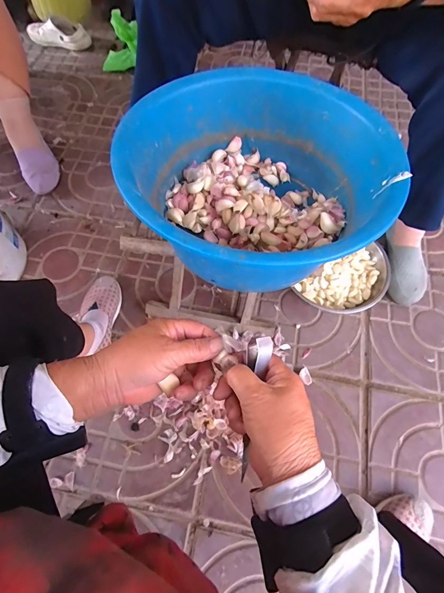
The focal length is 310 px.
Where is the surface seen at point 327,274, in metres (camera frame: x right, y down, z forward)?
(0.248, -0.052, 0.721)

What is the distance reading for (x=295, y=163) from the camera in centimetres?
52.2

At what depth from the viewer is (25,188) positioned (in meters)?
0.88

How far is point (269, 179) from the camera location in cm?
53.0

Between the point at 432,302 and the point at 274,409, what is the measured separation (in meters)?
0.70

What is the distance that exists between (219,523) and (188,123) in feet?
2.27

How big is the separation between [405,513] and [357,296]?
0.42 m

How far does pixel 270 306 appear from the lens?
752 millimetres

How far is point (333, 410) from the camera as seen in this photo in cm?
65.2

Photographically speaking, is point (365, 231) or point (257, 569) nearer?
point (365, 231)

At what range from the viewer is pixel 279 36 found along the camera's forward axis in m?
0.73

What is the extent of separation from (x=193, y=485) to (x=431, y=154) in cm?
77.1

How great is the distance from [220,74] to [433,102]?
1.218 feet

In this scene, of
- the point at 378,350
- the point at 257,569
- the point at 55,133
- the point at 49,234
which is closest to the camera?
the point at 257,569

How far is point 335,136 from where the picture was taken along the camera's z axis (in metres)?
0.46

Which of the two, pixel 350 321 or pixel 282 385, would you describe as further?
pixel 350 321

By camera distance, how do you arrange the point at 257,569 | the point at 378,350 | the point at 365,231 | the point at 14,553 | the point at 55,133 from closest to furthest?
the point at 14,553 < the point at 365,231 < the point at 257,569 < the point at 378,350 < the point at 55,133

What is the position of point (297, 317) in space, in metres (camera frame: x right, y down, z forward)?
(0.182, 0.050, 0.738)

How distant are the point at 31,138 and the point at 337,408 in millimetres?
1080

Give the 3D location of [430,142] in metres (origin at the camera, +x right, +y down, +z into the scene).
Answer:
(0.380, -0.281, 0.560)

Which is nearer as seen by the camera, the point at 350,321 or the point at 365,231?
the point at 365,231

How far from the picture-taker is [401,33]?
55.7 cm

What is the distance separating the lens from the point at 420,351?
0.70 m
